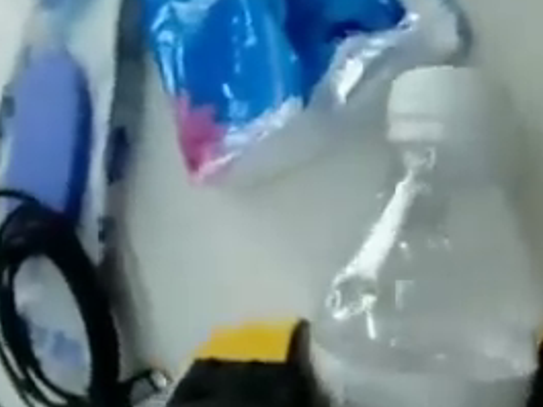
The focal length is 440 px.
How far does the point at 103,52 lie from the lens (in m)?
0.185

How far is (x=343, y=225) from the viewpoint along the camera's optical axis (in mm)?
141

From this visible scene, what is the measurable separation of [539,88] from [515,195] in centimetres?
3.6

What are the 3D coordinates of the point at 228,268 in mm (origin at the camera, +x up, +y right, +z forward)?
(-24, -17, 159)

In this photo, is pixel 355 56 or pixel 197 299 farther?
pixel 197 299

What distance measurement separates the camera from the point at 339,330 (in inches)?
3.54

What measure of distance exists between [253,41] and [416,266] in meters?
0.088

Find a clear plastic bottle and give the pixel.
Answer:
[416,385]

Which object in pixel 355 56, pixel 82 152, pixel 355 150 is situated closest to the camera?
pixel 355 56

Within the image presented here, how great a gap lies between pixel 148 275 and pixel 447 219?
0.129 metres

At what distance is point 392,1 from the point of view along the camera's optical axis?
0.419 ft

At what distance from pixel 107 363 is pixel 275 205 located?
0.102 meters

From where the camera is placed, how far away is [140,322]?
179mm

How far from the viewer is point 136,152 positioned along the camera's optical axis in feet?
0.602

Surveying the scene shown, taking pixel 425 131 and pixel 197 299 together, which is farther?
pixel 197 299

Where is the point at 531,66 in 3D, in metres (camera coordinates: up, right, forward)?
(0.043, 0.081, 0.114)

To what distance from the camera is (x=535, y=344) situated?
0.079 meters

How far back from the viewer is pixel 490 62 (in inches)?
4.75
